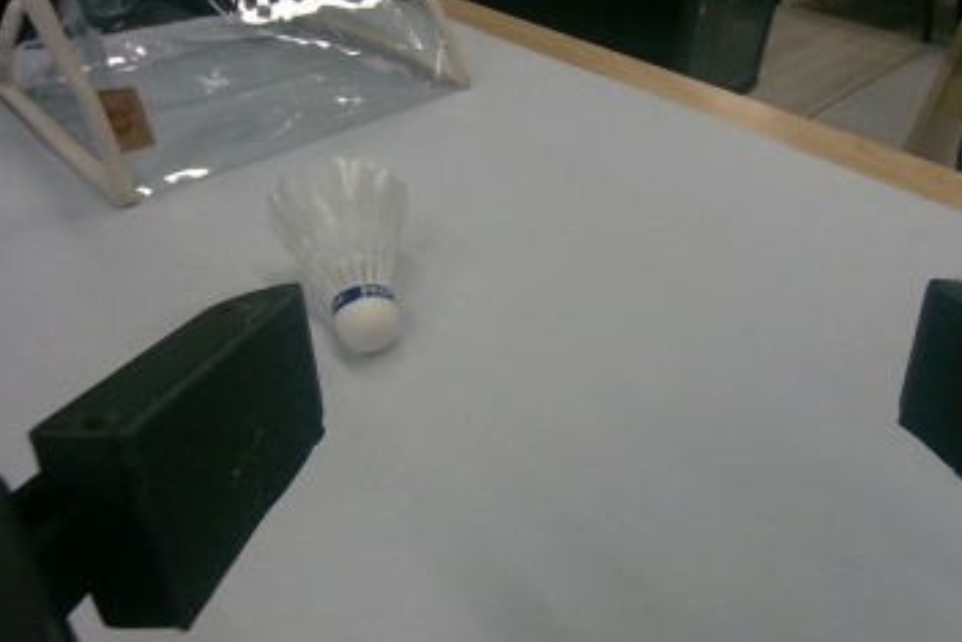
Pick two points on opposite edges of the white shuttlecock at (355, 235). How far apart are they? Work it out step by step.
True span ≈ 7.1 cm
Opposite edges: (315, 166), (397, 308)
Span in pixels = √((397 - 315)² + (308 - 166)²) = 164 px
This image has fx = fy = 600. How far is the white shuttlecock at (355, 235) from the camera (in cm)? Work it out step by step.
Distance = focal length · true span / span in pixels = 600 · 7.1 / 164 = 26.0 cm
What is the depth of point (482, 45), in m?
0.53
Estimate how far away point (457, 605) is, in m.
0.18
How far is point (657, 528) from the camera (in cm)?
19.9
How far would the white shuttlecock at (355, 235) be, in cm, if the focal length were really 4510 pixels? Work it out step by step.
Distance = focal length · true span / span in pixels = 4510 · 7.1 / 164 = 195.2 cm
